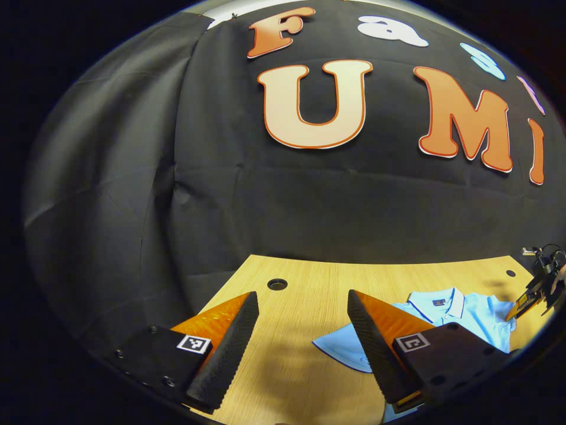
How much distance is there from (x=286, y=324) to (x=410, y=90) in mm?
730

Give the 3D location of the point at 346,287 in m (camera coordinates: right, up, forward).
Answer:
(0.172, -0.238, 0.464)

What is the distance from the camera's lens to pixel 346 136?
43.1 centimetres

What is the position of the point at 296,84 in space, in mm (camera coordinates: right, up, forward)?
(28, 420, 429)

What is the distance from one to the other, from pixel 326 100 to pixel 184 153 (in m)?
0.462

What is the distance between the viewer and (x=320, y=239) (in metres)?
0.565

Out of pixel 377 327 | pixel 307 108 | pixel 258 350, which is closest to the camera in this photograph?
pixel 377 327

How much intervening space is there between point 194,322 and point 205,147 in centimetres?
57.5

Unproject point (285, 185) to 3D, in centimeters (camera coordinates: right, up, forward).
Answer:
(0.7, 8.8, 54.2)

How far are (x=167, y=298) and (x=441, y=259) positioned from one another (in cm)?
92.9

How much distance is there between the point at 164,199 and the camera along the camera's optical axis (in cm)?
50.1

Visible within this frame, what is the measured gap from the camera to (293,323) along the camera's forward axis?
0.356 meters

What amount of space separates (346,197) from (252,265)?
39.7 cm

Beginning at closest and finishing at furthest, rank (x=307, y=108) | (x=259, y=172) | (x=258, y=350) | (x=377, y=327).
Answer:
(x=377, y=327) → (x=258, y=350) → (x=307, y=108) → (x=259, y=172)

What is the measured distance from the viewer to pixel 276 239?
0.613 metres

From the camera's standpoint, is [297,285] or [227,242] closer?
[297,285]

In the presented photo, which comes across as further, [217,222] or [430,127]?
[217,222]

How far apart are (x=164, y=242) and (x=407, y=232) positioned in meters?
0.737

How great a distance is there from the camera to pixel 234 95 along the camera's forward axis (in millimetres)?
506

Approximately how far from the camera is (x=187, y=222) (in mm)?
576

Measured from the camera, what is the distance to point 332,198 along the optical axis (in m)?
0.505

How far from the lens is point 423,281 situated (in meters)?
0.414
